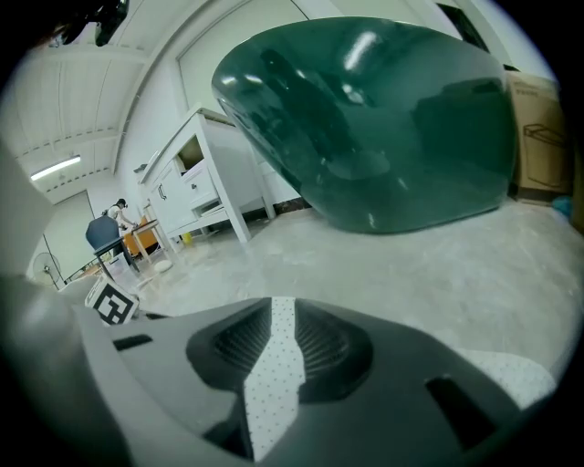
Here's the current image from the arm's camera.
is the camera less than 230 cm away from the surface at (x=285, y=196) yep
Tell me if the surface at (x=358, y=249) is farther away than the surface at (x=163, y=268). nope
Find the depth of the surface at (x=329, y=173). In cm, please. 34.0 cm
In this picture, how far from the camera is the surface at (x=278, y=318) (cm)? 23.9 cm
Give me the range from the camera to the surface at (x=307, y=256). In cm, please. 41.4 cm
